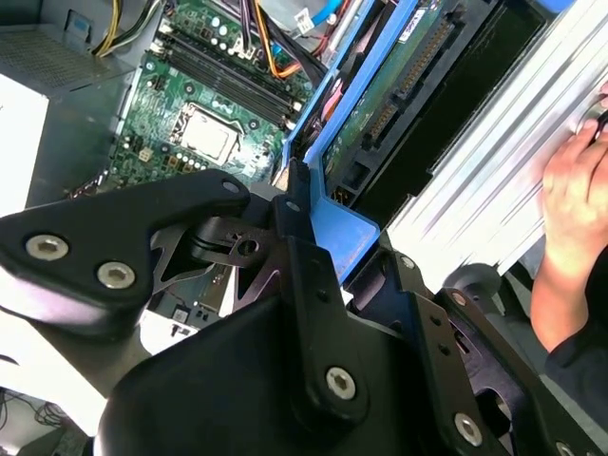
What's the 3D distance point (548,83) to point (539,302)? 33.1cm.
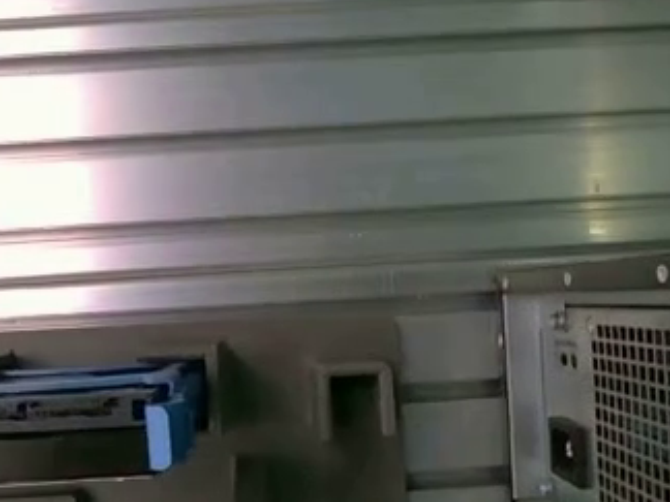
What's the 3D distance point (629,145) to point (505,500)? 17.2cm.
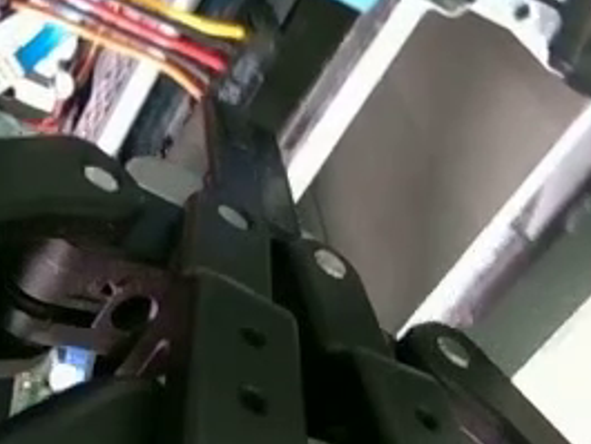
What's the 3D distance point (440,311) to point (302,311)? 8.9cm.
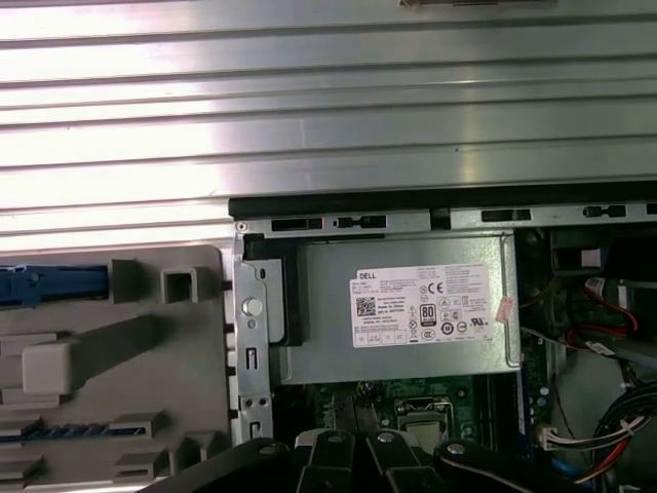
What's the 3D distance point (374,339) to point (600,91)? 35.5cm.
